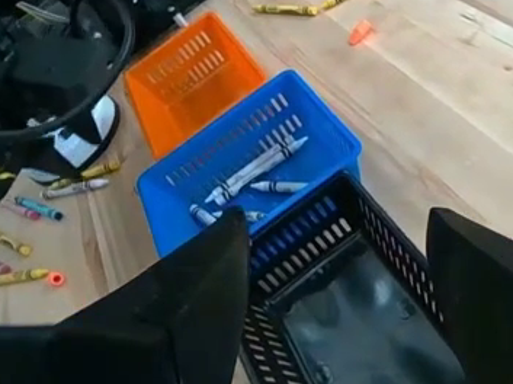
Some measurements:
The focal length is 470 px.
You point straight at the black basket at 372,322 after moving 3 centimetres to the right and 15 centimetres down.
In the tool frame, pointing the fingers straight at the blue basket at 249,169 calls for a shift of 5 centimetres to the left and 10 centimetres down.
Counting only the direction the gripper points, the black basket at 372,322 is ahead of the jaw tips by 14 centimetres.
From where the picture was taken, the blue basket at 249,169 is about 40 centimetres away.
